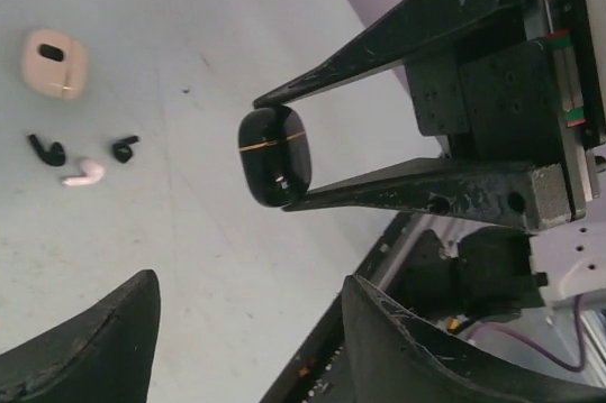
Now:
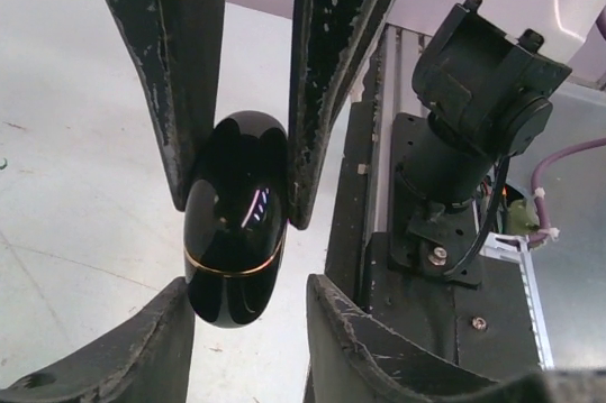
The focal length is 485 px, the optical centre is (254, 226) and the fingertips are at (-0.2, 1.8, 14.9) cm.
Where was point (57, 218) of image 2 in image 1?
[202, 158]
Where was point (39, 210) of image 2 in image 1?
[194, 144]
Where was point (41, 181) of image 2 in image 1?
[203, 119]
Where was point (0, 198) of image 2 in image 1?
[175, 117]
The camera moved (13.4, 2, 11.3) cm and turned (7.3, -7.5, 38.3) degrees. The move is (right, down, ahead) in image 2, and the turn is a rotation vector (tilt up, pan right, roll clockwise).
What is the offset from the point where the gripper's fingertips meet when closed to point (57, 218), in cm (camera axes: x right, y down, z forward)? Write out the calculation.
In image 1: (202, 158)
Lens distortion: small
Corrected for the turn = (202, 158) rotated by (-7.3, 7.5, -38.3) degrees = (251, 242)
Shift in x = 251 - 57 = 194 px
Pixels from centre = 251 - 254 = -3 px
Depth = (focal length × move right - pixels from centre × move ahead) / shift = (485 × 13.4 - (-3) × 11.3) / 194 = (6499 - (-33.9)) / 194 = 6532.9 / 194 = 33.7 cm
Right of the camera = (x - centre x) × depth / focal length = (57 - 254) × 33.7 / 485 = -13.7 cm
Down from the camera = (y - centre y) × depth / focal length = (218 - 226) × 33.7 / 485 = -0.6 cm
From the fingertips = (right, down, depth) - fingertips = (-13.7, -0.6, 33.7) - (-0.2, 1.8, 14.9) = (-13.5, -2.4, 18.8) cm
Would the fingertips close on that exact spot? no
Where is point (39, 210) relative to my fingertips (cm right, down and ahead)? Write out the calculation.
In image 1: (194, 144)
Lens distortion: small
Corrected for the turn = (194, 144) rotated by (-7.3, 7.5, -38.3) degrees = (236, 236)
Shift in x = 236 - 39 = 197 px
Pixels from centre = 236 - 254 = -18 px
Depth = (focal length × move right - pixels from centre × move ahead) / shift = (485 × 13.4 - (-18) × 11.3) / 197 = (6499 - (-203.4)) / 197 = 6702.4 / 197 = 34.0 cm
Right of the camera = (x - centre x) × depth / focal length = (39 - 254) × 34.0 / 485 = -15.1 cm
Down from the camera = (y - centre y) × depth / focal length = (210 - 226) × 34.0 / 485 = -1.1 cm
From the fingertips = (right, down, depth) - fingertips = (-15.1, -1.1, 34.0) - (-0.2, 1.8, 14.9) = (-14.9, -2.9, 19.1) cm
Would the fingertips close on that exact spot? no
